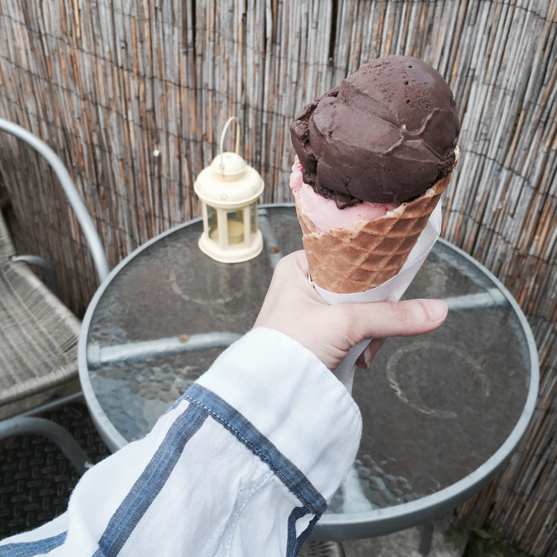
[request] How wide is the waffle cone at (366, 244) from the gripper's point of view? Answer in centimetres.
[reply] 8.0
[request] What's the chocolate ice cream scoop at (378, 133)'s width? Answer in centimetres.
[reply] 7.5
[request] Distance of the white paper napkin from the lens? Answer in centimetres.
[reply] 40.7
[request] what is distance between the pink ice cream scoop at (329, 208) and the chocolate ice cream scoop at (378, 133)
Answer in centimetres.
[reply] 4.5
